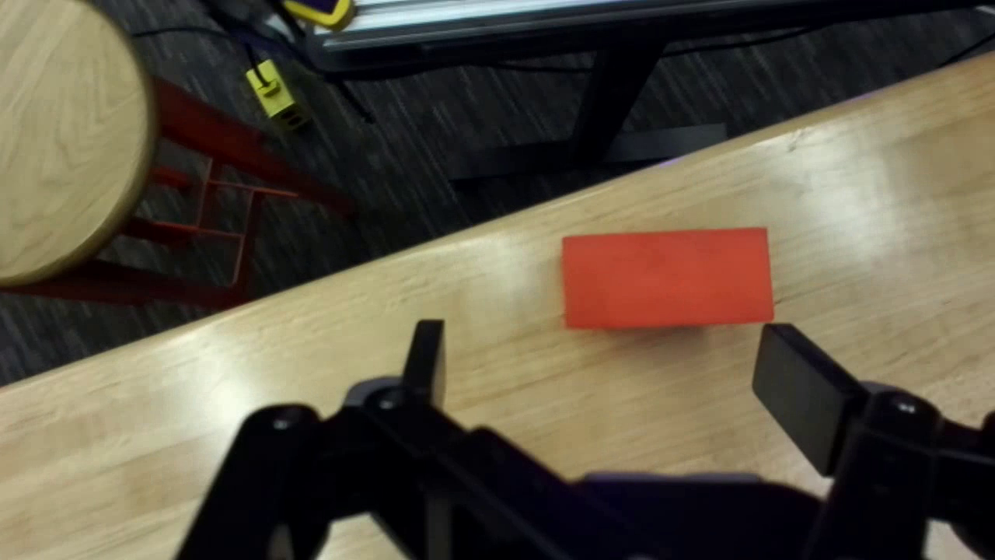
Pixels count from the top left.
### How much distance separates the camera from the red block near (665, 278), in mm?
In this image, the depth of the red block near (665, 278) is roughly 224 millimeters.

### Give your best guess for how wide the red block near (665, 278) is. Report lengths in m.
To grasp the red block near (665, 278), the gripper must open about 0.037 meters.

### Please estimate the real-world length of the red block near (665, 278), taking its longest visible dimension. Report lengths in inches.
End to end, the red block near (665, 278) spans about 3.2 inches.

